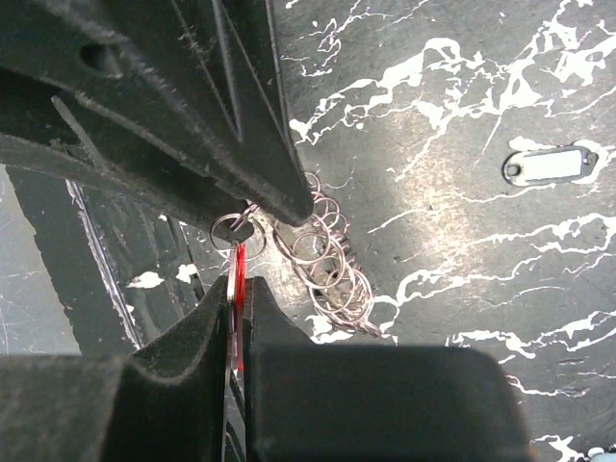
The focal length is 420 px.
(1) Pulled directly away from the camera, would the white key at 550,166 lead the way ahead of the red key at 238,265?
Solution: yes
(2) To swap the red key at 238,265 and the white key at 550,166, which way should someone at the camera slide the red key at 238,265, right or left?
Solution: right
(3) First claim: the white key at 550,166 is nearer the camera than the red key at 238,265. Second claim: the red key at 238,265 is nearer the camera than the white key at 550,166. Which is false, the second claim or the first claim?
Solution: the first claim
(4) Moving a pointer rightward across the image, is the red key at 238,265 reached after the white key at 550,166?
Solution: no
